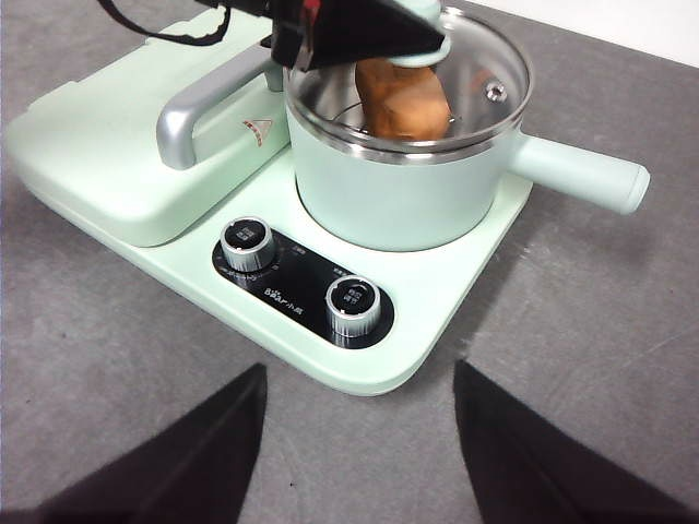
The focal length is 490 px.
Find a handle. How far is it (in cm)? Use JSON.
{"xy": [609, 182], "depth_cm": 29.9}
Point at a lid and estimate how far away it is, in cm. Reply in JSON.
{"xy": [474, 62], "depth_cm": 34.6}
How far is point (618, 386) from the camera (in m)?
0.34
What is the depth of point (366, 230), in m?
0.33
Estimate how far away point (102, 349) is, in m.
0.35
